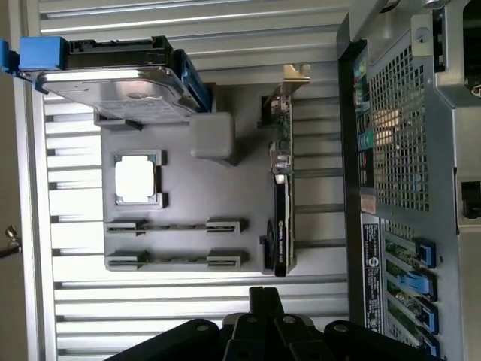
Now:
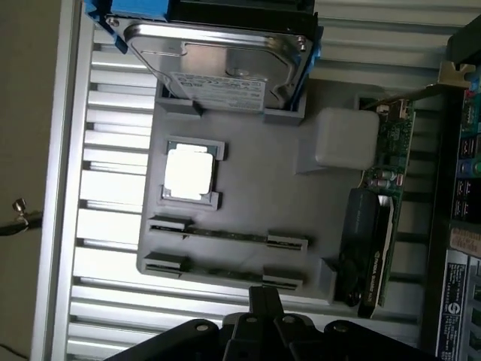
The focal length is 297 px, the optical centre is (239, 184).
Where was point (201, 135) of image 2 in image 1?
[142, 147]
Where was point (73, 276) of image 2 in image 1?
[54, 282]
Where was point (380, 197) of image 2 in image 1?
[278, 176]
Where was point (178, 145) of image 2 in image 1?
[123, 158]
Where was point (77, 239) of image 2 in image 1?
[53, 250]
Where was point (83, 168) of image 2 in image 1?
[50, 189]
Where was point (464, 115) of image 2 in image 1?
[355, 97]
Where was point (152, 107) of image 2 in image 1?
[99, 129]
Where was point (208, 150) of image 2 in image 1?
[148, 158]
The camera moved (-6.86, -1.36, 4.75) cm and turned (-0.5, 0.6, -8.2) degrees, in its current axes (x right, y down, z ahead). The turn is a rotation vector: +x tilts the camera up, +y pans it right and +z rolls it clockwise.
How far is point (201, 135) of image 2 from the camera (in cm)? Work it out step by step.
In image 1: (142, 147)
Lens distortion: small
Without the rotation = (142, 147) rotated by (0.5, -0.6, 8.2) degrees = (145, 130)
Shift in x = 145 - 201 = -56 px
Pixels from centre = 145 - 239 = -94 px
Depth = (focal length * move right - pixels from centre * move ahead) / shift = (297 * (-6.86) - (-94) * 4.75) / (-56) = (-2037.42 - (-446.5)) / (-56) = -1590.92 / (-56) = 28.4 cm
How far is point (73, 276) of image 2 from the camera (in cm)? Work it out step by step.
In image 1: (54, 282)
Lens distortion: small
Without the rotation = (54, 282) rotated by (0.5, -0.6, 8.2) degrees = (38, 252)
Shift in x = 38 - 73 = -35 px
Pixels from centre = 38 - 239 = -201 px
Depth = (focal length * move right - pixels from centre * move ahead) / shift = (297 * (-6.86) - (-201) * 4.75) / (-35) = (-2037.42 - (-954.75)) / (-35) = -1082.67 / (-35) = 30.9 cm
